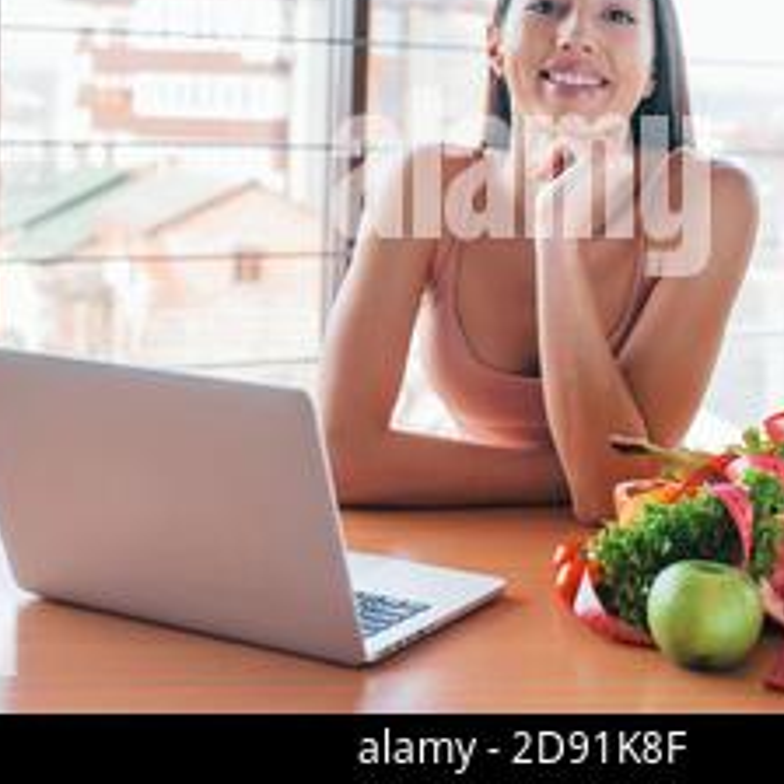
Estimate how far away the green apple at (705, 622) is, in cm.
105.6
